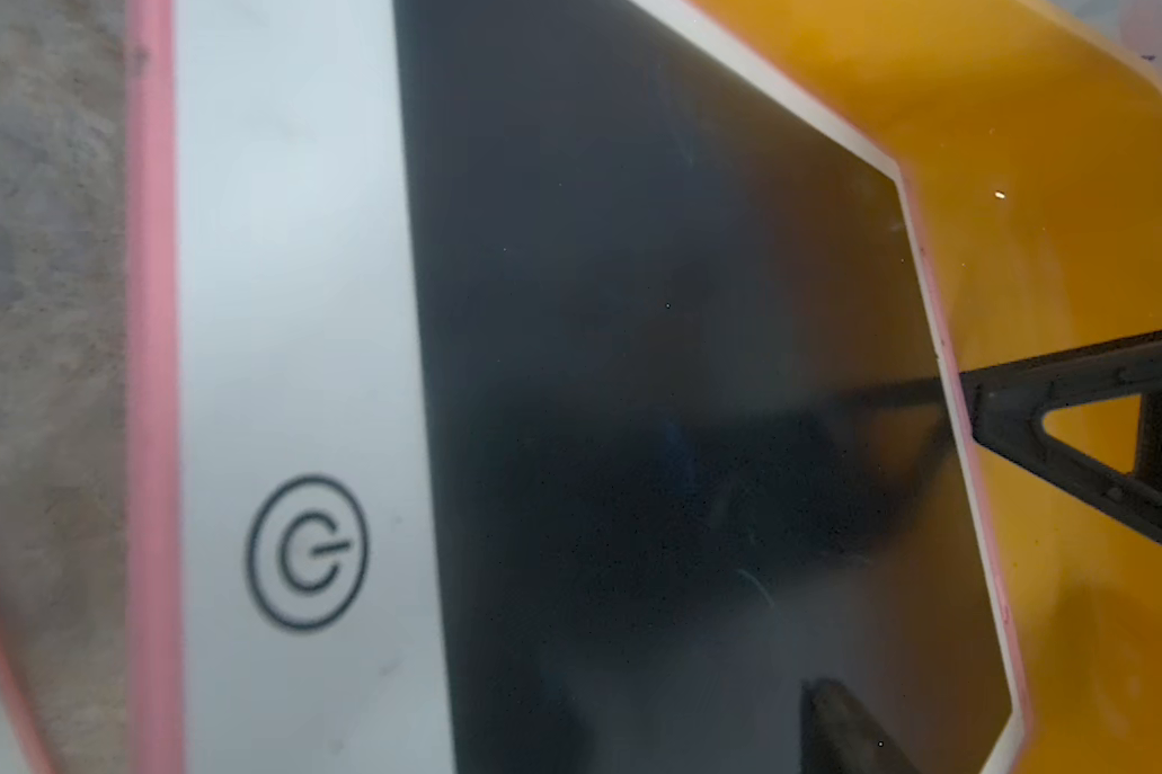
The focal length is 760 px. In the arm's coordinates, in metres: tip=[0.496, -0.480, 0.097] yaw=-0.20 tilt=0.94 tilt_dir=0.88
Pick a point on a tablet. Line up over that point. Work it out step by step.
Tablet: at (542, 489)
Going straight down, the gripper lands at: (561, 712)
Offset right in the picture ≈ -0.009 m
Offset up in the picture ≈ 0.024 m
Picture right, in the arm's axes = (cos(yaw), sin(yaw)) = (cos(-0.20), sin(-0.20)) = (0.980, -0.199)
Picture up, in the arm's axes = (-sin(yaw), cos(yaw)) = (0.199, 0.980)
Move = offset right · picture right + offset up · picture up = -0.009 · (0.980, -0.199) + 0.024 · (0.199, 0.980) = (-0.004, 0.025) m
Goal = tip + move = (0.496, -0.480) + (-0.004, 0.025) = (0.492, -0.455) m
Length of the move = √((-0.004)² + 0.025²) = 0.025 m
Lined up already (within 0.02 m)? 0.025 ≥ 0.02, so no
